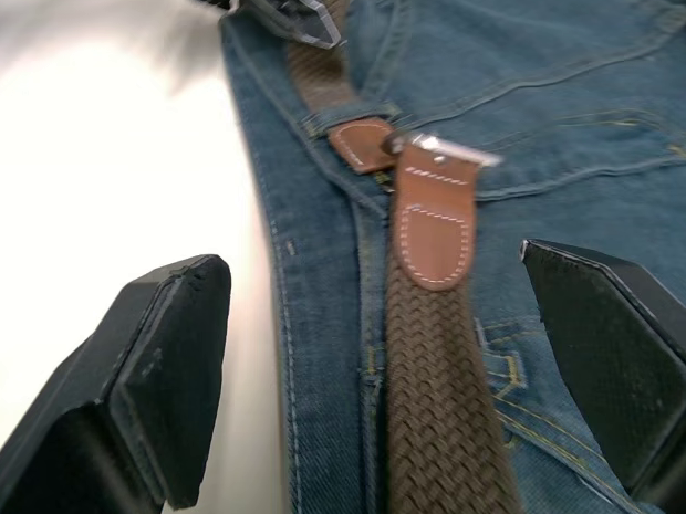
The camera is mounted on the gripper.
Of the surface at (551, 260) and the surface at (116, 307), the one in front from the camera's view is the surface at (116, 307).
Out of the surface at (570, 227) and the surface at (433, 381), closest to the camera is the surface at (433, 381).
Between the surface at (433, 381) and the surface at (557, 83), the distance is 20.9 centimetres.
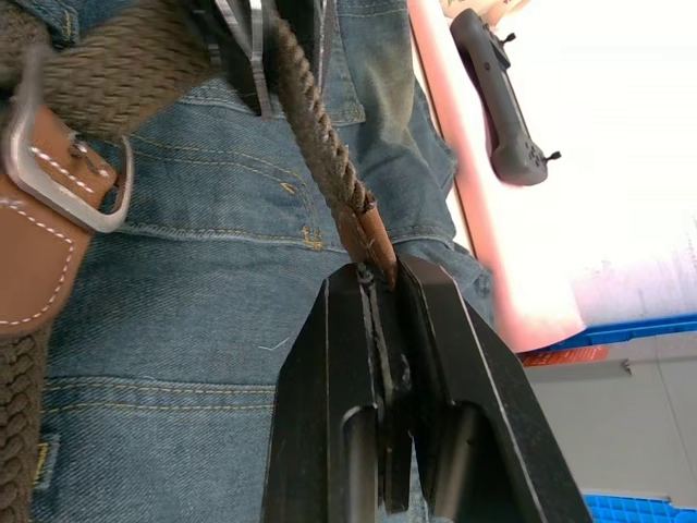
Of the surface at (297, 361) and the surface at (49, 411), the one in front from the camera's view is the surface at (297, 361).
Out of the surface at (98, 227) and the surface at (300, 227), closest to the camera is the surface at (98, 227).
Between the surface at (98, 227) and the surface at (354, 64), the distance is 24.8 centimetres.
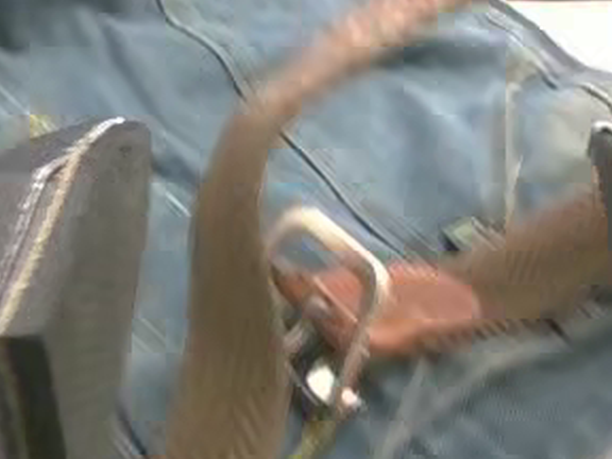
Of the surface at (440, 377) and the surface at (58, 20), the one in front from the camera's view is the surface at (440, 377).
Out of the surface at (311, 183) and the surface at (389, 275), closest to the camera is the surface at (389, 275).
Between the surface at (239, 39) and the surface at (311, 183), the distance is 8.8 centimetres.
